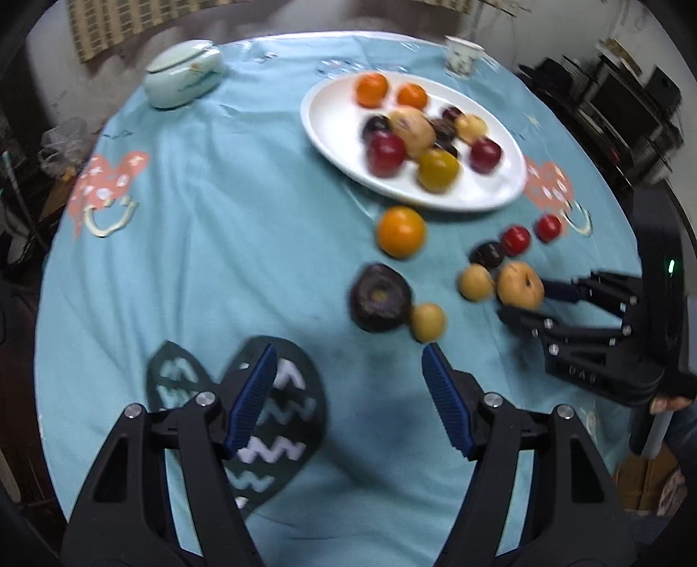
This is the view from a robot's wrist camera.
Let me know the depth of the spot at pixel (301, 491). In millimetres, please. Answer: The spot at pixel (301, 491) sits about 132 millimetres away.
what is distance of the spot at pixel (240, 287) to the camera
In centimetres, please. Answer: Approximately 18.5 centimetres.
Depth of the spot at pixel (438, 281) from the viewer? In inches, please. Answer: It's 8.1 inches away.
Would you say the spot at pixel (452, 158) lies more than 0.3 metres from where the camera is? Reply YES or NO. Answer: NO
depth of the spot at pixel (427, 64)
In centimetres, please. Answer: Roughly 38.8 centimetres.
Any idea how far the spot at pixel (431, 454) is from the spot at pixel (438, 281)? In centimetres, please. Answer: About 13.2 centimetres.
